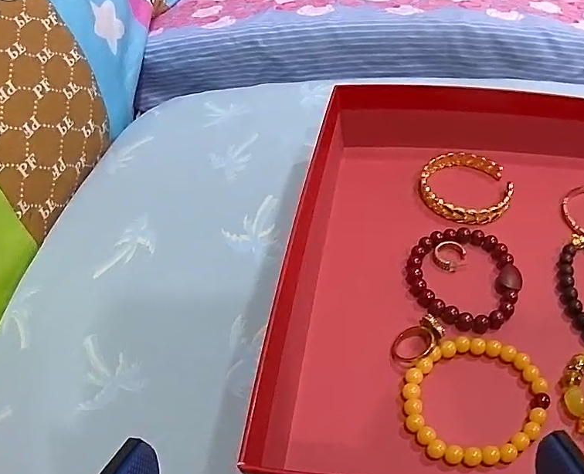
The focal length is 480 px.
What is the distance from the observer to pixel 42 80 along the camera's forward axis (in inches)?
12.78

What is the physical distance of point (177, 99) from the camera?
44.8 centimetres

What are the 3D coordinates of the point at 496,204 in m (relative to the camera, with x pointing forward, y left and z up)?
(0.265, -0.121, 0.022)

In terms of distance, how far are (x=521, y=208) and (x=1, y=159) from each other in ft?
1.143

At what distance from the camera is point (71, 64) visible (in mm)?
354

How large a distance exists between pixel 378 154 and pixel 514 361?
0.174m

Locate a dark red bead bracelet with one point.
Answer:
(463,282)

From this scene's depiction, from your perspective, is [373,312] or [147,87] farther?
[147,87]

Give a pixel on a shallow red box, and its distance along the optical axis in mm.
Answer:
(346,313), 225 mm

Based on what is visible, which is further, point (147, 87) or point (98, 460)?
point (147, 87)

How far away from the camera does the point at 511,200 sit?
0.870 ft

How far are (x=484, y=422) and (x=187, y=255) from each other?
0.616 feet

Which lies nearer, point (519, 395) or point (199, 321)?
point (519, 395)

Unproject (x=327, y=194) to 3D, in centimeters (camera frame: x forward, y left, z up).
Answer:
(27.2, -2.0, 2.5)

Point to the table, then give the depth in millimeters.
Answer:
[157,293], 259 millimeters

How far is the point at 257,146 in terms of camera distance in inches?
13.79

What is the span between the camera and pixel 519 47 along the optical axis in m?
0.395

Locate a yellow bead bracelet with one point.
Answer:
(470, 401)

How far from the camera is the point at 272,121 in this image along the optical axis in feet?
1.230

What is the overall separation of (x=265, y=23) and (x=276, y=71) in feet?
0.179

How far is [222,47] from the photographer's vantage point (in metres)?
0.461
